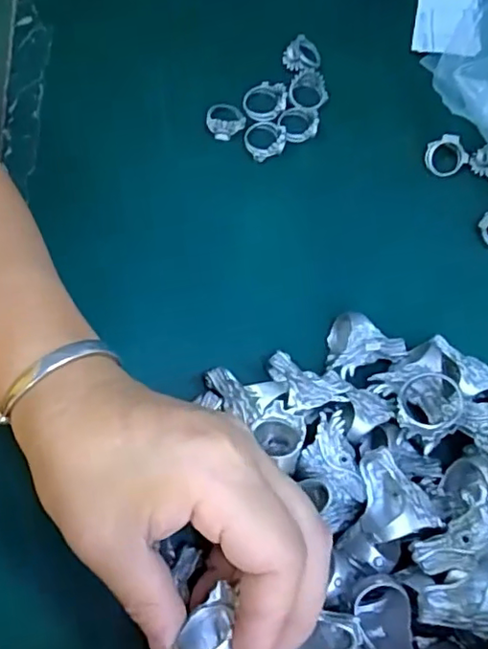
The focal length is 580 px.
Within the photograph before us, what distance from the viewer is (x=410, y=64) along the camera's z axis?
1.216 ft

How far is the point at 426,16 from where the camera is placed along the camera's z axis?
0.382m

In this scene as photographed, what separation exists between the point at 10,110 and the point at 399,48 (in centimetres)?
23.3

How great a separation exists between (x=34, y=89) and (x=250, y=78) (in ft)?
0.404

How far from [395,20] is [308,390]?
0.817 ft

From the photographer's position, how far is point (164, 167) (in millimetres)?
339

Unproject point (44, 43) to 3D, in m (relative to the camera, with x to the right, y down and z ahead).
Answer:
(-0.120, -0.164, 0.332)

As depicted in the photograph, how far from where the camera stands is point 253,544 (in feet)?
0.567

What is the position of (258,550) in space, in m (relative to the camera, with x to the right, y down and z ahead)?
(0.002, 0.069, 0.173)

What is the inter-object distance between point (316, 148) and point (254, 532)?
235mm

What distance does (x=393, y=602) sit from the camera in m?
0.244

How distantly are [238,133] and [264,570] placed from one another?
0.240 metres

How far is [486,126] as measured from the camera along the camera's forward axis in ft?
1.016

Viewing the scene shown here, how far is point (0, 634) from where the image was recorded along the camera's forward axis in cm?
22.9

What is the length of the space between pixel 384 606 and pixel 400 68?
0.296 meters

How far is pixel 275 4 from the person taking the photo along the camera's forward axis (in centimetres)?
37.6

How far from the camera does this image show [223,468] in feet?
0.581

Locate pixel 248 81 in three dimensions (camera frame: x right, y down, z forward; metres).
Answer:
(-0.002, -0.136, 0.339)
